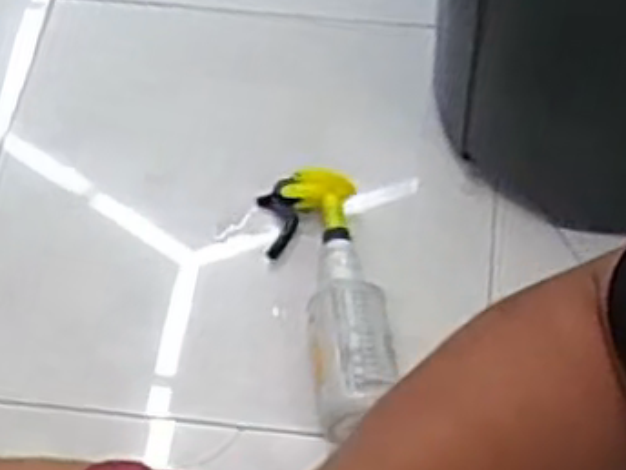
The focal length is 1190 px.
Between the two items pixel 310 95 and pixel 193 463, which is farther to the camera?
pixel 310 95

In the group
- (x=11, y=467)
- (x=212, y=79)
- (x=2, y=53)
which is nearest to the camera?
(x=11, y=467)

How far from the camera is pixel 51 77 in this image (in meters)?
1.444

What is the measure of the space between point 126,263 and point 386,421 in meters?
0.988

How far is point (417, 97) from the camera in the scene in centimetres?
154.7

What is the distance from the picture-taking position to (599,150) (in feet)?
4.325

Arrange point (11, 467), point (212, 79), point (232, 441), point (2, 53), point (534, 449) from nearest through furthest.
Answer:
point (534, 449)
point (11, 467)
point (232, 441)
point (212, 79)
point (2, 53)

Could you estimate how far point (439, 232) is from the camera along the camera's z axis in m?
1.314

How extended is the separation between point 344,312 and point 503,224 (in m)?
0.236

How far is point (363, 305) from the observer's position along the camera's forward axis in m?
1.228

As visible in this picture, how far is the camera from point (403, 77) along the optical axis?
60.12 inches

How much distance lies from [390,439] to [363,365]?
786 mm

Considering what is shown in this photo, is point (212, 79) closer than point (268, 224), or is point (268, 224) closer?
point (268, 224)

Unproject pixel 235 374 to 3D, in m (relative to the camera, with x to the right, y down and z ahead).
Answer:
(-0.082, 0.147, 1.258)

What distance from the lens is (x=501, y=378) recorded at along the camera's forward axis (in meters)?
0.407

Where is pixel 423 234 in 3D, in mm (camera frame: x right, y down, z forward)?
(121, -1, 1309)

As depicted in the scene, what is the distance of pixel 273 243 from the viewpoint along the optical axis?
4.340ft

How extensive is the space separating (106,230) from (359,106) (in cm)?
36.8

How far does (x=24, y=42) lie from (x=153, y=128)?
241 millimetres

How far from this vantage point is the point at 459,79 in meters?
1.321

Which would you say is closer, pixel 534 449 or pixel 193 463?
pixel 534 449

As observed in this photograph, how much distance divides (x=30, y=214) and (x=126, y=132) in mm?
206

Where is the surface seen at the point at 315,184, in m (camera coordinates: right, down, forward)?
(0.003, -0.056, 1.337)
